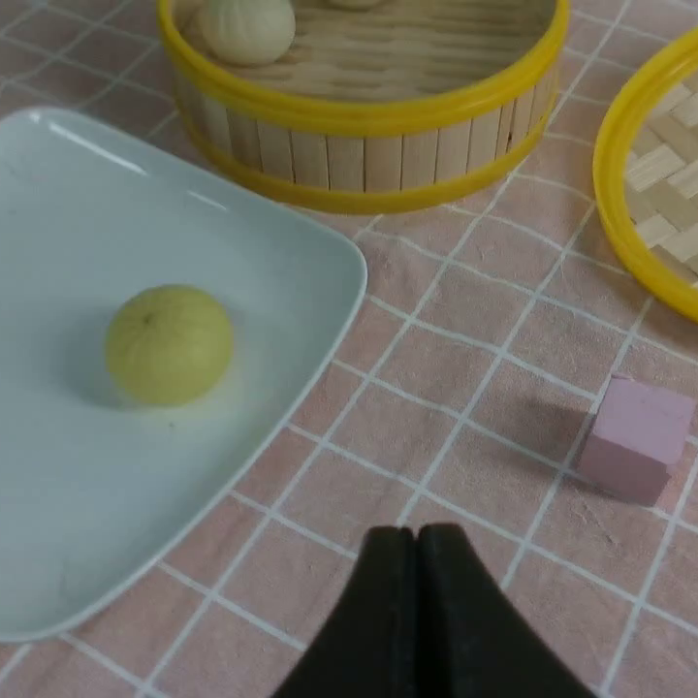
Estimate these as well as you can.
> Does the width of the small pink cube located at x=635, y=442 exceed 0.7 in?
Yes.
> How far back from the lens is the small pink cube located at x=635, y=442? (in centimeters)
About 34.1 cm.
